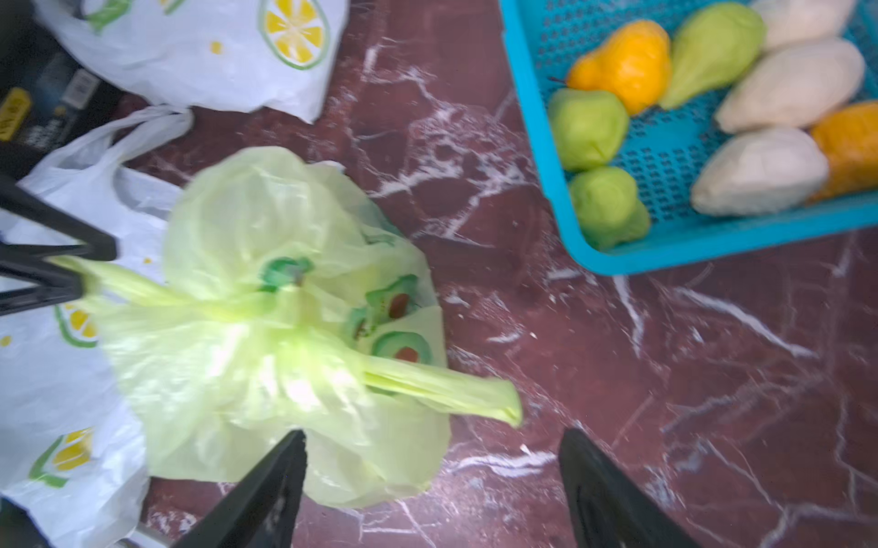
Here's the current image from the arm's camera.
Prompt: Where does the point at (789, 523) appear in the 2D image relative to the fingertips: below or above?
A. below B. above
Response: A

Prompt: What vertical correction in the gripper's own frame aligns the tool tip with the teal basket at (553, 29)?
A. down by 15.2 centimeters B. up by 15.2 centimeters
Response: B

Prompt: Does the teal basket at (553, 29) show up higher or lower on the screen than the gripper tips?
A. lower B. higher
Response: B

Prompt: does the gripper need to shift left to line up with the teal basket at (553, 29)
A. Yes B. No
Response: B

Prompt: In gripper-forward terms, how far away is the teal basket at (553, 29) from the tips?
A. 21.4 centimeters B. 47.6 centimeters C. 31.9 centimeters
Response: C

